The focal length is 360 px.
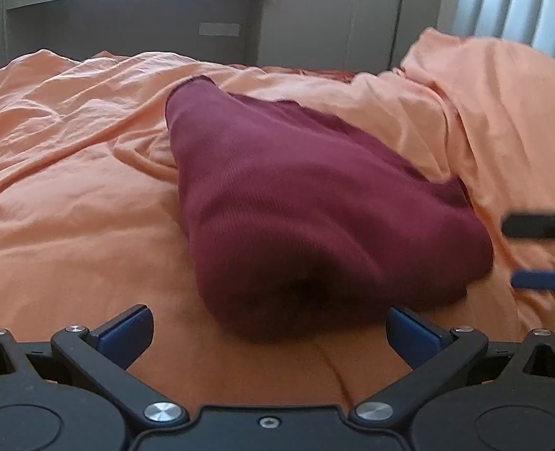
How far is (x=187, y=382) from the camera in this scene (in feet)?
0.501

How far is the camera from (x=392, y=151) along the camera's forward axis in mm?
329

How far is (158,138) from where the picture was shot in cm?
33.3

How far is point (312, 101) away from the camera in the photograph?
0.461 meters

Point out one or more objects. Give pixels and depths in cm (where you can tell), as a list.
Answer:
- orange bed sheet (23, 188): 26.0 cm
- dark red knitted garment (313, 217)

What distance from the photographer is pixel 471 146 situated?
16.68 inches

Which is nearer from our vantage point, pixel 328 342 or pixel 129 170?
pixel 328 342

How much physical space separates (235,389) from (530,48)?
33.94 inches

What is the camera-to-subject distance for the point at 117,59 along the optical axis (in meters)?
0.716

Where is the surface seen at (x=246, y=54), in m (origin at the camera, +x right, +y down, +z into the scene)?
(-0.182, -1.035, 2.020)

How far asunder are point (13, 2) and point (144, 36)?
89.5cm

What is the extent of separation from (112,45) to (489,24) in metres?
2.061

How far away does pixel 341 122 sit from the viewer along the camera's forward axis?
360 mm

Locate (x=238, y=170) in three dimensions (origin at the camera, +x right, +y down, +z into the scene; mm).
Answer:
(-19, -27, 177)

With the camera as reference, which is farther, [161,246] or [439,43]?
[439,43]

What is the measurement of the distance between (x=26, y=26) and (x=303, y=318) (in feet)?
7.351

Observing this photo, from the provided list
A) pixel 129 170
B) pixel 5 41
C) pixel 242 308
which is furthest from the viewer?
pixel 5 41

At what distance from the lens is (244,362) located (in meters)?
0.169
